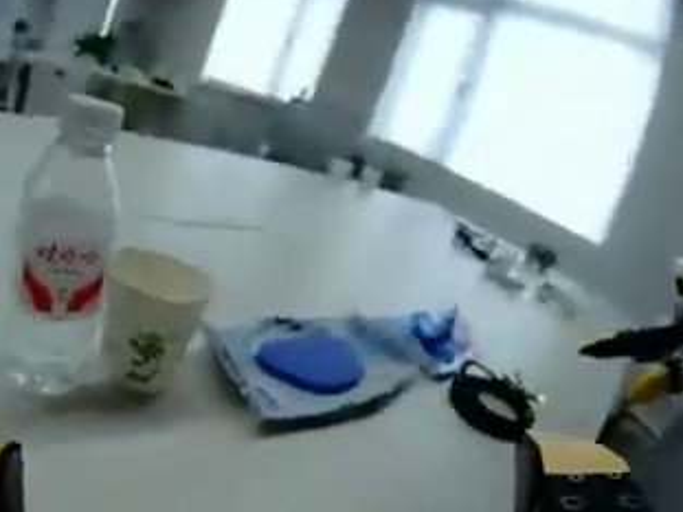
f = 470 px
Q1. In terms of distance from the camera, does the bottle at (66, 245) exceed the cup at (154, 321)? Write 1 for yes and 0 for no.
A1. 0

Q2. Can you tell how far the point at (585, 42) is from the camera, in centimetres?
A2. approximately 224.4 centimetres

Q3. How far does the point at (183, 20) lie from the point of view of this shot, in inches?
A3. approximately 180.6 inches

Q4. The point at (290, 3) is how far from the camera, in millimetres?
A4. approximately 3645 millimetres

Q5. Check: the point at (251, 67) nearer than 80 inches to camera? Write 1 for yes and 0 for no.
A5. 0

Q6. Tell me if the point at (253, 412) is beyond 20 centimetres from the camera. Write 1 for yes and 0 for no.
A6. 1

